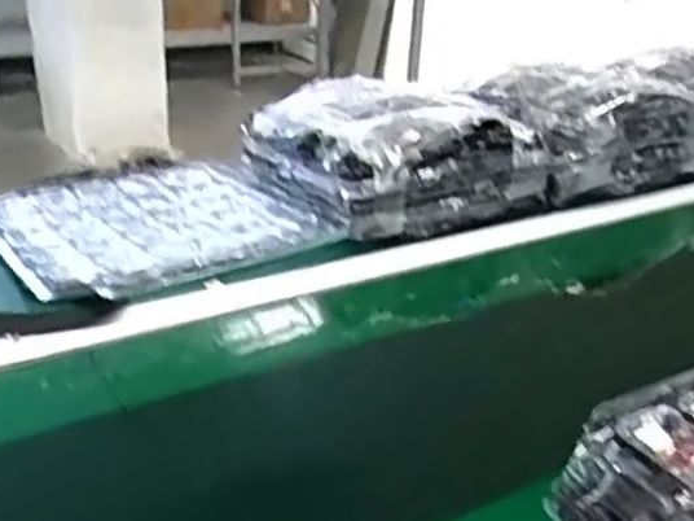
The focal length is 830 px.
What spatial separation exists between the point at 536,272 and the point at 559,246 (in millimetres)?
57

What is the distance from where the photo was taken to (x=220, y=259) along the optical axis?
2.565ft

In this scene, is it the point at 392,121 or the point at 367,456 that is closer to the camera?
the point at 392,121

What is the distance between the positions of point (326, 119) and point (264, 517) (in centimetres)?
68.6

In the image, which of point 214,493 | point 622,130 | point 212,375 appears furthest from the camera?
point 214,493

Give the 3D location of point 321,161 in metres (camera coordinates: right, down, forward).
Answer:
(-0.028, -0.109, 0.916)

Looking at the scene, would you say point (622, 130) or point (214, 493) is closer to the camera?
point (622, 130)

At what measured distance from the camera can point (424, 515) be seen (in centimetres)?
132.4

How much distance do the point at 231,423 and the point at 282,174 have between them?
49.7 cm

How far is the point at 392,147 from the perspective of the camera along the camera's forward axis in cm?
91.1

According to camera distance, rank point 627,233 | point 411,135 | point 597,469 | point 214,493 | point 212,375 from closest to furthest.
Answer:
point 597,469, point 212,375, point 411,135, point 627,233, point 214,493

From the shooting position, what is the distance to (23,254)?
0.76 metres

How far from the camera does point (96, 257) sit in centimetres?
77.1

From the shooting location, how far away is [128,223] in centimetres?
85.1

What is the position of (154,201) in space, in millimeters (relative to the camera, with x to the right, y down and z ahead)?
(-212, -65, 922)

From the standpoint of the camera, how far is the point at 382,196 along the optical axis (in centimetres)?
89.0

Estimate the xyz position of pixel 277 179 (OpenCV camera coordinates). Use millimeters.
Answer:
(-82, -96, 987)

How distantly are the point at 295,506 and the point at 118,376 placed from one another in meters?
0.69

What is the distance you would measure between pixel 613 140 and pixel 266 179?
43.4 centimetres

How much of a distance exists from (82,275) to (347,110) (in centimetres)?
39.7

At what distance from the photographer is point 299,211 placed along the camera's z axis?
92.0cm

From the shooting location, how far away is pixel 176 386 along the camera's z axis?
31.41 inches

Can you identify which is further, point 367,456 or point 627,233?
point 367,456
